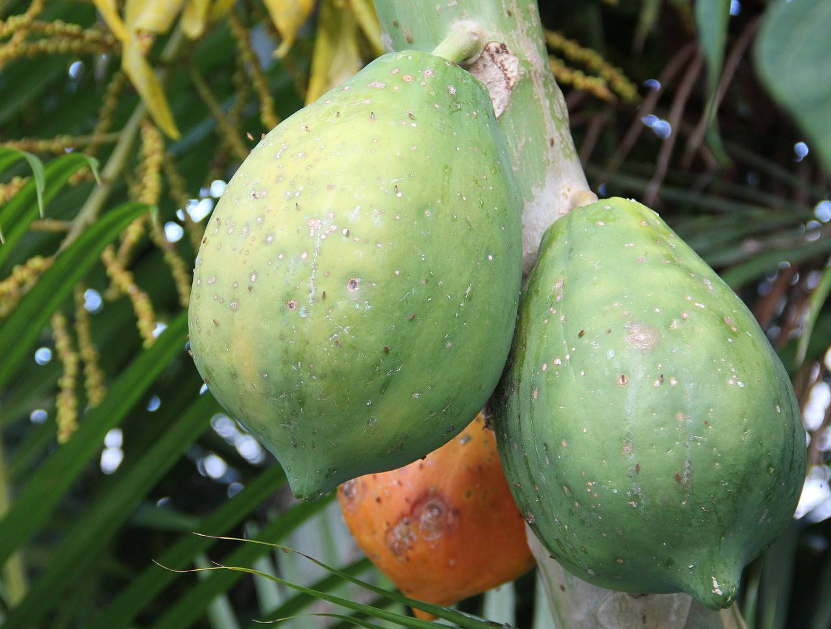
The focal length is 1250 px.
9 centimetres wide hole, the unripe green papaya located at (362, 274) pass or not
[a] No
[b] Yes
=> [a]
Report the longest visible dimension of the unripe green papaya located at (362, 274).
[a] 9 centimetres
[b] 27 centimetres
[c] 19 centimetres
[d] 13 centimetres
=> [c]
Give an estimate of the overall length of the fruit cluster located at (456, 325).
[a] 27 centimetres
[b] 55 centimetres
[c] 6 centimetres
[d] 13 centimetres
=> [a]
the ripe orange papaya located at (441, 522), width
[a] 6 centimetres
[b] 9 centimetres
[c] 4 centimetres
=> [b]
